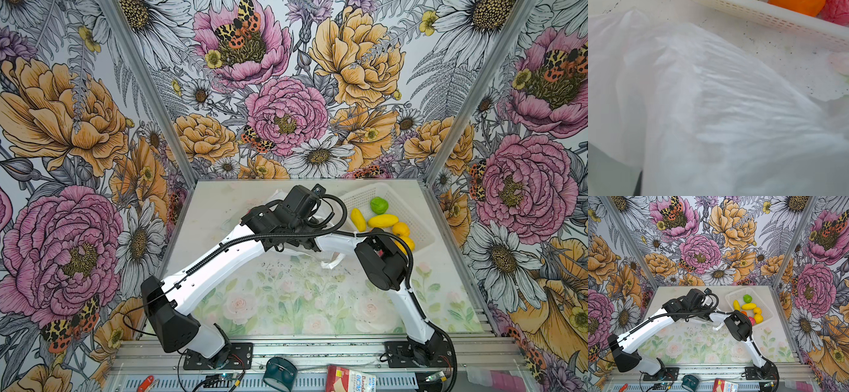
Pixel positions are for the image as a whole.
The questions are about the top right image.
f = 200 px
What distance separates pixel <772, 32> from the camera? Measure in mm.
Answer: 402 millimeters
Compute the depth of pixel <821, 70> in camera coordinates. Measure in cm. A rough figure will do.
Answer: 39 centimeters
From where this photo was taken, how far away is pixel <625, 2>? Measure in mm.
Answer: 395 millimeters
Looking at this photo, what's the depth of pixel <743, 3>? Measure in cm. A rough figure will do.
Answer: 30 centimeters
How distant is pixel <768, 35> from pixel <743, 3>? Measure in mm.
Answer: 118 millimeters
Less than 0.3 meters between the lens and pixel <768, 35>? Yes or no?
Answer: no
